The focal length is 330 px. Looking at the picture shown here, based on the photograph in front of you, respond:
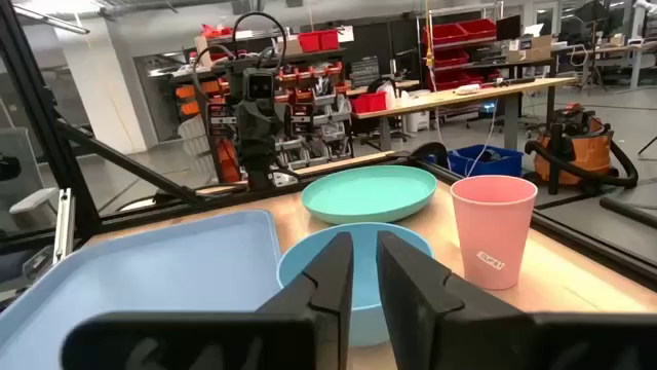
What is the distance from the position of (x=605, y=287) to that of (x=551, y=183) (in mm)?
2431

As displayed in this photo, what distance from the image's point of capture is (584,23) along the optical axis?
186.20 inches

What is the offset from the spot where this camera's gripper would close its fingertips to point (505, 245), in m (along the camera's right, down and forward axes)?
(0.163, 0.042, 0.216)

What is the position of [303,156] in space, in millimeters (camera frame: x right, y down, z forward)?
(-202, -205, 2449)

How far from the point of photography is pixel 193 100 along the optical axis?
2679 mm

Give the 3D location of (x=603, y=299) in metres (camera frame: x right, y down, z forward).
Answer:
(0.253, 0.107, 0.303)

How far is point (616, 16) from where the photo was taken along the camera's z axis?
15.611 feet

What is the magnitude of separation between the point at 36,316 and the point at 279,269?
14.57 inches

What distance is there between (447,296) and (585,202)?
2.67 m

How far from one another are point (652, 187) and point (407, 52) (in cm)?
336.9

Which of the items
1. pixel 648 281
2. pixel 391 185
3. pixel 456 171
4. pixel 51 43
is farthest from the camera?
pixel 51 43

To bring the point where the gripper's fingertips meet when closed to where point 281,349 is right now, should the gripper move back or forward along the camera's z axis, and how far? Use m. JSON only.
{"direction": "back", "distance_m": 0.075}

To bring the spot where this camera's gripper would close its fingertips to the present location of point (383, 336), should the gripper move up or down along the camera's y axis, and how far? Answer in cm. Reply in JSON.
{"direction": "down", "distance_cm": 11.1}

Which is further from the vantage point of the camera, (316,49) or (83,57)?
(83,57)

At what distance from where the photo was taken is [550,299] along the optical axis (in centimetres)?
31.3

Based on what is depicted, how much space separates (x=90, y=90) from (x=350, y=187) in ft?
18.00

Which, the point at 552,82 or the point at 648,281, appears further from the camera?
the point at 552,82

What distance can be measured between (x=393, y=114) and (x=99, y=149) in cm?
204.4

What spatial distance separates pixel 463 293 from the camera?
2.51 inches

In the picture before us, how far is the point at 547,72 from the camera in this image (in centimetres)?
386.4

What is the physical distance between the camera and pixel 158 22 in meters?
4.71

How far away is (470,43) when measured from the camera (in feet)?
15.07

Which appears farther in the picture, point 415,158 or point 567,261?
point 415,158

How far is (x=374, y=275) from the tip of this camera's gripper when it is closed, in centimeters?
28.4

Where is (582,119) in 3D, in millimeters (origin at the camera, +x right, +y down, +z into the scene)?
(1724, -442, 2231)

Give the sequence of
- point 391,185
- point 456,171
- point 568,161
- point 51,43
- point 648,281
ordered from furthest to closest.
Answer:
point 51,43 → point 456,171 → point 568,161 → point 391,185 → point 648,281

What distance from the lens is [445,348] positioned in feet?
0.18
